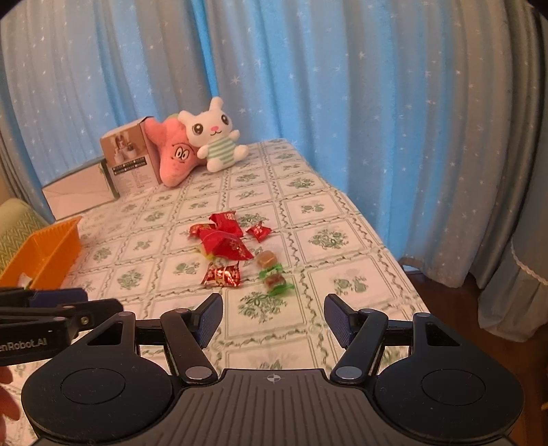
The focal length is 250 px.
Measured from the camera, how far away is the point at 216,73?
0.66 meters

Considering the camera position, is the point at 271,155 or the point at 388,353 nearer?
the point at 388,353

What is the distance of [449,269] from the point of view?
1.02 metres

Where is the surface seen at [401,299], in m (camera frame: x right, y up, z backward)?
(0.139, -0.067, -0.247)

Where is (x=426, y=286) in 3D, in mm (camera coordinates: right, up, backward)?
(771, -247, -1110)

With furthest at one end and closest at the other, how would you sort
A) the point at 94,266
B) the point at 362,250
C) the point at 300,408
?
the point at 94,266 → the point at 362,250 → the point at 300,408

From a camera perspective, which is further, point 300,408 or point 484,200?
point 484,200

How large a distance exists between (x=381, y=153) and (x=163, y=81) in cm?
79.4

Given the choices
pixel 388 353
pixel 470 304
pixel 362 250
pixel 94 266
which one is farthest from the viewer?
pixel 470 304

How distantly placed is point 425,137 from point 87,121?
1350 millimetres

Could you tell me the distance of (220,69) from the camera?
65.0 centimetres

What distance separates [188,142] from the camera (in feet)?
2.00

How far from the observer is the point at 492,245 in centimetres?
85.4

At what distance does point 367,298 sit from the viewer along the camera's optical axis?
0.848ft

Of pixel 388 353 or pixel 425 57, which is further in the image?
pixel 425 57

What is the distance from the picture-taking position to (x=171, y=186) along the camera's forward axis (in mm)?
587

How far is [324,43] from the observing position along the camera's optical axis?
0.62m

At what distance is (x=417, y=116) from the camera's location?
723 millimetres

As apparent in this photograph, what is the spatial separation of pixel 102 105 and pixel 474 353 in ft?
3.87

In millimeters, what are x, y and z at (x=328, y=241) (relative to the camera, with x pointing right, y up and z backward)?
(77, -5, -347)

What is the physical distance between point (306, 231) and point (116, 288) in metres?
0.30

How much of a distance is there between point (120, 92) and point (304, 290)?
3.368 ft

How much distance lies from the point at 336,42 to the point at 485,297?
1.24m
